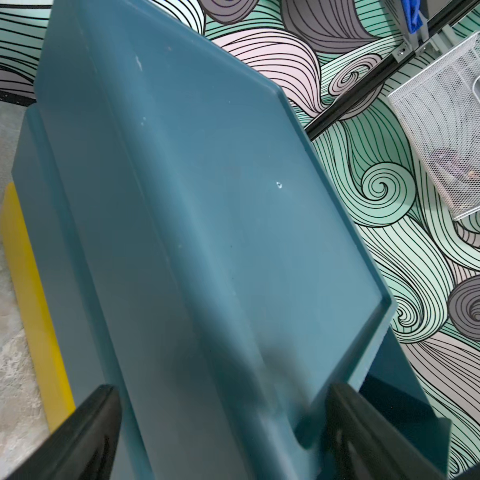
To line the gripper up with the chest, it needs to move 1.2 cm to the left.
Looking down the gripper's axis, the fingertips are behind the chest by 5.1 cm.
